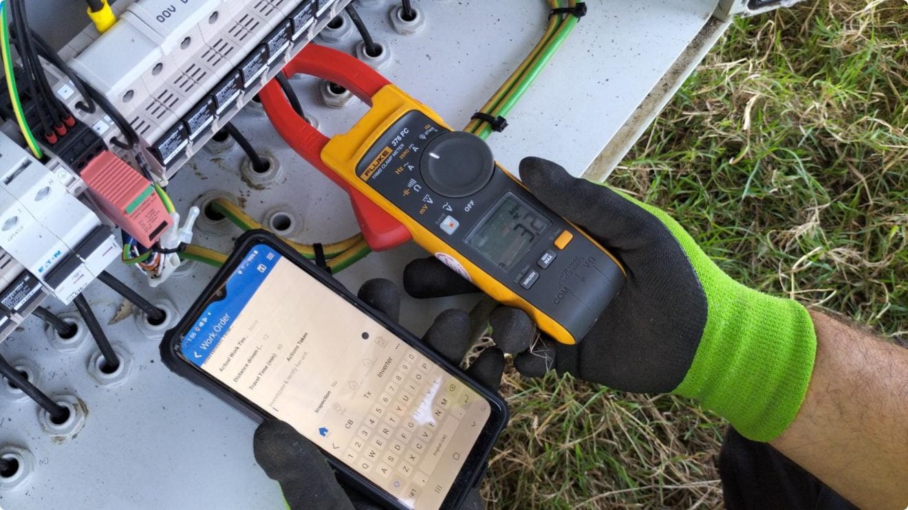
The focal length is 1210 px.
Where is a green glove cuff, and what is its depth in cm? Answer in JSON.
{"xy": [746, 349], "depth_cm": 71.0}
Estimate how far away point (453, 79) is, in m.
0.76
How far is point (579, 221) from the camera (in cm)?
68.8
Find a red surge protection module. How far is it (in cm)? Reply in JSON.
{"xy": [126, 198], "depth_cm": 58.4}
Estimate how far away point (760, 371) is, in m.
0.71
